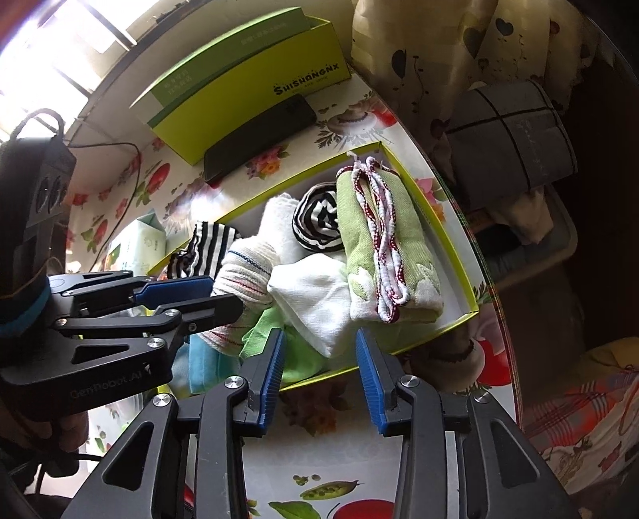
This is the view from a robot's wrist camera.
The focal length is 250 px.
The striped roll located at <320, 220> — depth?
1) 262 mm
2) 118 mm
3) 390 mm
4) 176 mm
4) 176 mm

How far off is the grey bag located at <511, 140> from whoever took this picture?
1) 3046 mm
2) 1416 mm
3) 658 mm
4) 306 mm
4) 306 mm

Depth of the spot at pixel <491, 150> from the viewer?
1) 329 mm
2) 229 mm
1) 329 mm

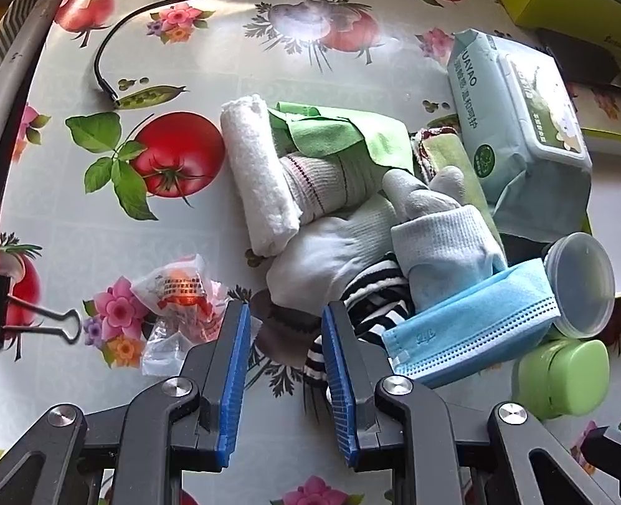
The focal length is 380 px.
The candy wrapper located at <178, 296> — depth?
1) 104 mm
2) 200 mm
2) 200 mm

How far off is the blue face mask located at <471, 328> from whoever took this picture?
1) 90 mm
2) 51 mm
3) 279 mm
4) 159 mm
4) 159 mm

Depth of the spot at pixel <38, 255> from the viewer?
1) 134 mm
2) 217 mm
2) 217 mm

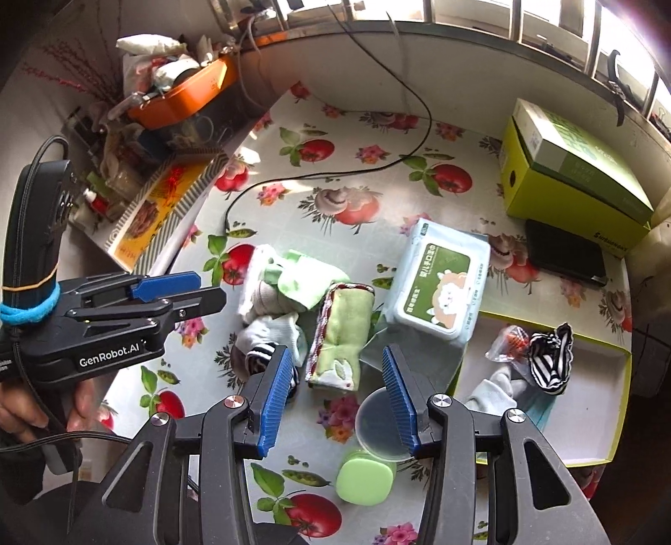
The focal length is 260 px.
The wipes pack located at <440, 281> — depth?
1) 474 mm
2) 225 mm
2) 225 mm

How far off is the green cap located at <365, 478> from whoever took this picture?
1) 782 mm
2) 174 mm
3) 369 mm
2) 174 mm

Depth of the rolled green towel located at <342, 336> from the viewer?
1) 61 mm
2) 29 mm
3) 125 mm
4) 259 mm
4) 259 mm

